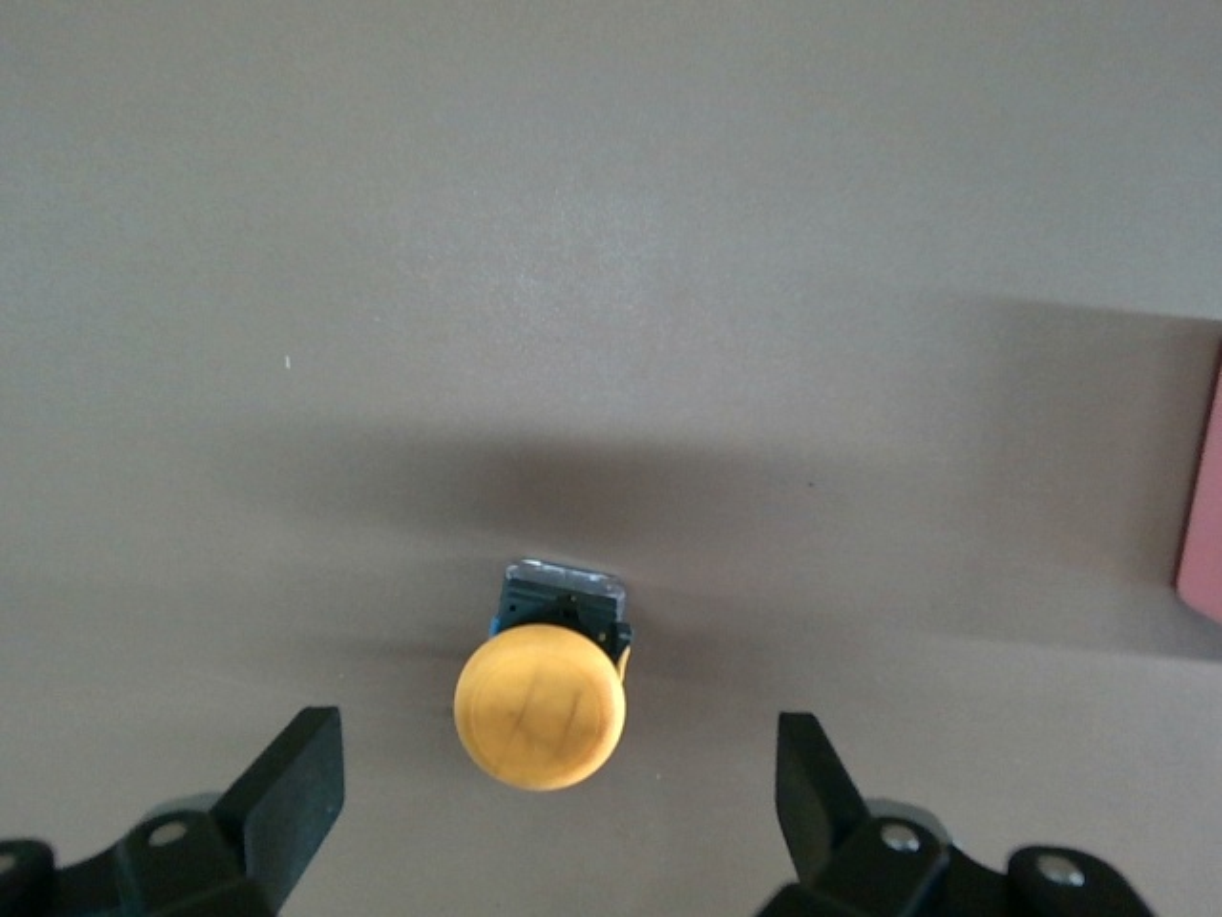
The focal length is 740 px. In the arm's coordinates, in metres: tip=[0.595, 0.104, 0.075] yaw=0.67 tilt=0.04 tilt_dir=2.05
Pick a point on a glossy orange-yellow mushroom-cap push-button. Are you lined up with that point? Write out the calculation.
Glossy orange-yellow mushroom-cap push-button: at (543, 709)
Going straight down, the gripper lands at: (567, 730)
Error right in the image: about -0.005 m
Error up in the image: about 0.004 m
Image right, in the arm's axes = (cos(yaw), sin(yaw)) = (cos(0.67), sin(0.67)) = (0.784, 0.621)
Image up, in the arm's axes = (-sin(yaw), cos(yaw)) = (-0.621, 0.784)
Move = error right * image right + error up * image up = -0.005 * (0.784, 0.621) + 0.004 * (-0.621, 0.784) = (-0.006, 0.000) m
New position = tip + move = (0.595, 0.104) + (-0.006, 0.000) = (0.589, 0.104) m
Length of the move = sqrt((-0.006)^2 + 0.000^2) = 0.006 m
Lined up (within 0.02 m)? 0.006 < 0.02, so yes
